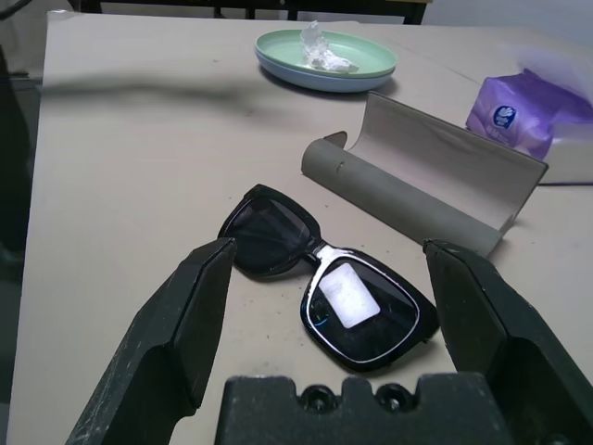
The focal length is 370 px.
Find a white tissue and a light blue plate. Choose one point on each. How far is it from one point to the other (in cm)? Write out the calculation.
White tissue: at (318, 57), depth ≈ 42.7 cm
Light blue plate: at (306, 79), depth ≈ 41.9 cm
Gap in the image plane ≈ 3.2 cm
Depth gap = 42.7 − 41.9 = 0.8 cm
Distance = √(gap in the image plane² + depth gap²) = √(3.2² + 0.8²) = 3.3 cm
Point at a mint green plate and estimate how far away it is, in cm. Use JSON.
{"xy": [375, 60], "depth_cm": 50.9}
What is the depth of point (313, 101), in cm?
41.2
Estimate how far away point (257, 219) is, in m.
0.219
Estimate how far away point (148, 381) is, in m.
0.072
